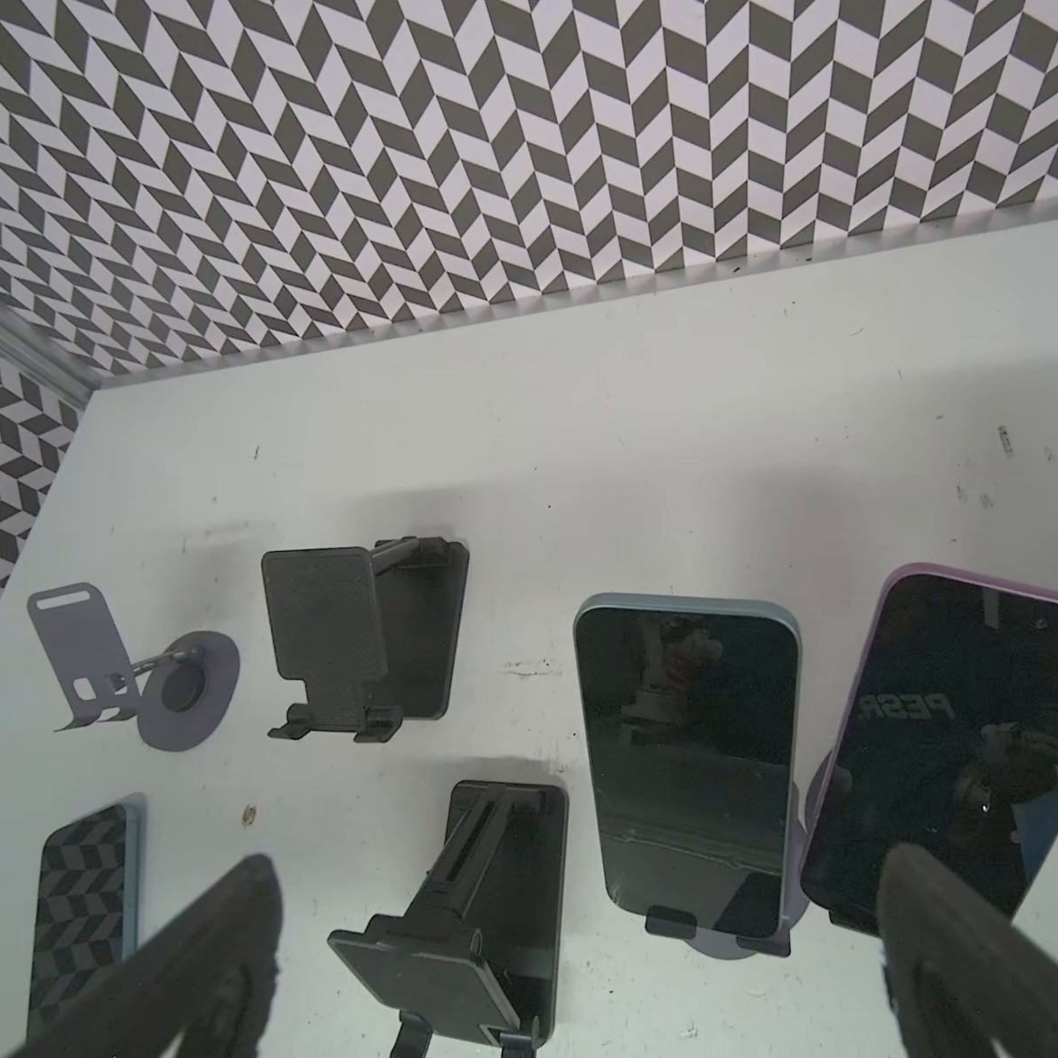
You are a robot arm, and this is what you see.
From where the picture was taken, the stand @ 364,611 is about 31 cm away.
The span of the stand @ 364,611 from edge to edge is 11 cm.
